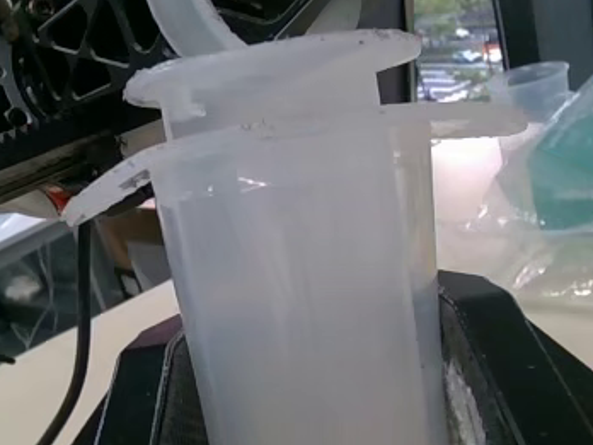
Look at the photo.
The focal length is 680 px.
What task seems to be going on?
Gripping or handling a large plastic syringe.
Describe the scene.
A large translucent plastic tube with wide flanges, like a big syringe, fills the middle of the view between two black gripper jaws. Behind it are a pale surface, a black frame with cutouts and a dark cable on the left, and a clear cup with clear plastic and something teal on the right. A window at the top shows greenery outside.
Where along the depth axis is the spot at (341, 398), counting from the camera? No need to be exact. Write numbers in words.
Seventy-seven millimetres.
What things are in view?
A large translucent plastic syringe-like tube, black gripper jaws, a black frame with cutouts, a dark cable, a small clear cup, a clear plastic bag and something teal are in view.
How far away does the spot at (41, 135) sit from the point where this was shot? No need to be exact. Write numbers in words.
One hundred eight millimetres.
